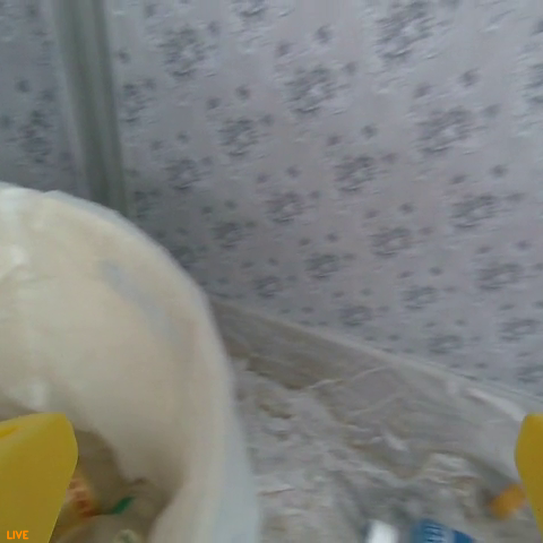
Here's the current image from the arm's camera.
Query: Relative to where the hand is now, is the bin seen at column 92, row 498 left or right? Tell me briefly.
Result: Hmm, left.
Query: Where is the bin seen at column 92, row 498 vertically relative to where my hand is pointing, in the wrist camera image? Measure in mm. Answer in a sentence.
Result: Offset is 247 millimeters down.
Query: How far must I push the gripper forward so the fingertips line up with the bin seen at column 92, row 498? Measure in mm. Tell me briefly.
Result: 171 millimeters in the pointing direction.
